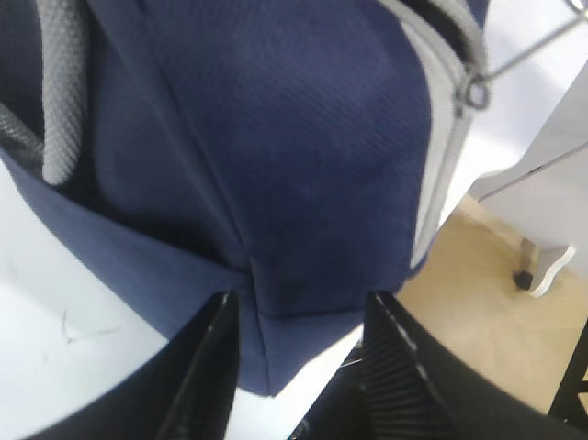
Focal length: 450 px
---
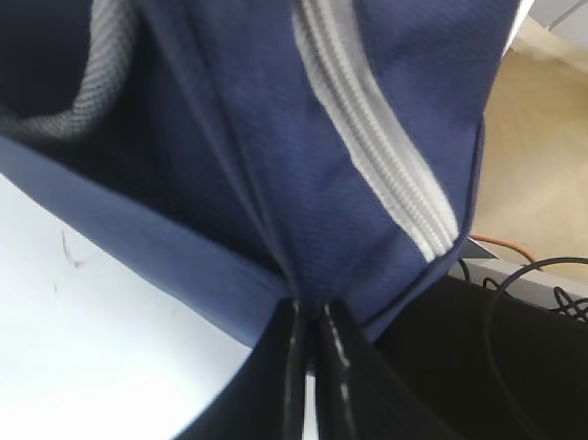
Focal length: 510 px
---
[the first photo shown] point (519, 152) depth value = 453 millimetres
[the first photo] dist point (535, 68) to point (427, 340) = 512 millimetres
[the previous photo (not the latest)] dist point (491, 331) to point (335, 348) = 1064 millimetres
